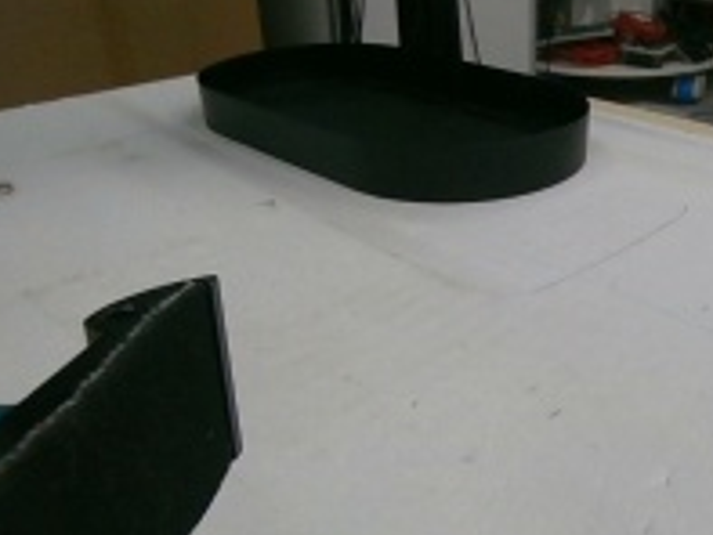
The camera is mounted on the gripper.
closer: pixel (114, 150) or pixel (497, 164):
Pixel (497, 164).
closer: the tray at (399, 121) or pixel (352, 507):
Pixel (352, 507).
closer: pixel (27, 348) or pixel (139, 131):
Pixel (27, 348).
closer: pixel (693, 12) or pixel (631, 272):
Pixel (631, 272).
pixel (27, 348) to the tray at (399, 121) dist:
11.6 inches.
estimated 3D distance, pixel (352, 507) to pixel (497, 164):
8.7 inches.
